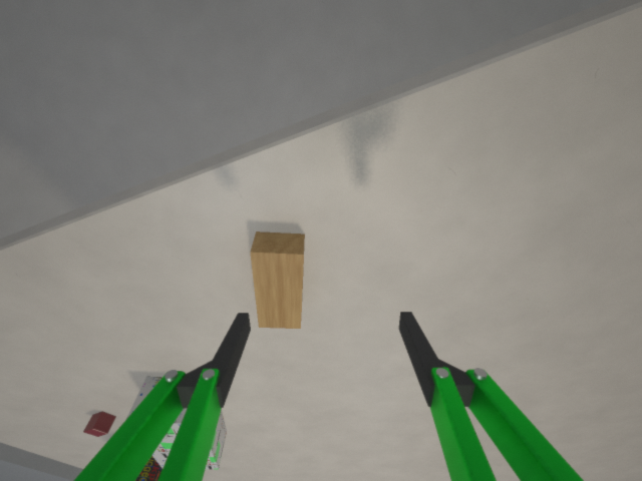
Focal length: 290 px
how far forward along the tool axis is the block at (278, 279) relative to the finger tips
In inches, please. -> 2.8 inches
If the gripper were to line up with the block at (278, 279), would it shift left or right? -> Left
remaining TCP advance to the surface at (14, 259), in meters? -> 0.093 meters
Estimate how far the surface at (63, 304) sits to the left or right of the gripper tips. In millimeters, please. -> 261 millimeters left
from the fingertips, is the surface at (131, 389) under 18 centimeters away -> No
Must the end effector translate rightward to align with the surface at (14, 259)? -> No
